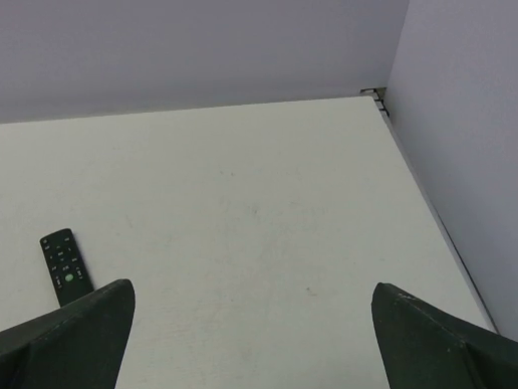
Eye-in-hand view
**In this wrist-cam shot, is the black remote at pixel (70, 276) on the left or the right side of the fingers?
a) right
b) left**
b

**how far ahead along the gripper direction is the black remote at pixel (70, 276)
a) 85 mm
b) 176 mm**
b

